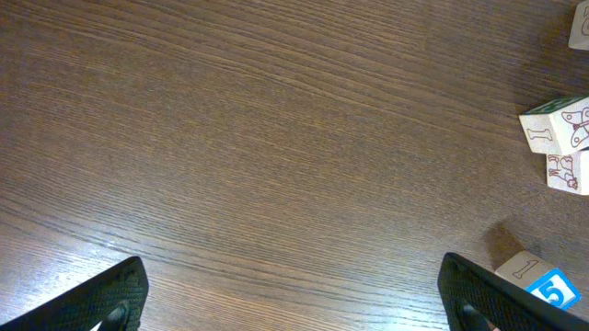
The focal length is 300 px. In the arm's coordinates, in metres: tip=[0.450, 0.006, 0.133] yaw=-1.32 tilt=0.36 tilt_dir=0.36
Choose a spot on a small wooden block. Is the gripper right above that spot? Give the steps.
Small wooden block: pixel (555, 123)
Spot straight below the gripper: (301, 191)
Gap right in the picture ≈ 0.168 m
Gap up in the picture ≈ 0.054 m
Picture right, in the arm's axes = (cos(yaw), sin(yaw)) = (cos(-1.32), sin(-1.32)) = (0.248, -0.969)
Picture up, in the arm's axes = (-sin(yaw), cos(yaw)) = (0.969, 0.248)
Move = gap right × picture right + gap up × picture up = 0.168 × (0.248, -0.969) + 0.054 × (0.969, 0.248) = (0.094, -0.149) m
Goal = tip + move = (0.450, 0.006) + (0.094, -0.149) = (0.544, -0.143) m
Length of the move = √(0.094² + (-0.149)²) = 0.176 m
Lined up (within 0.02 m)? 0.176 ≥ 0.02, so no
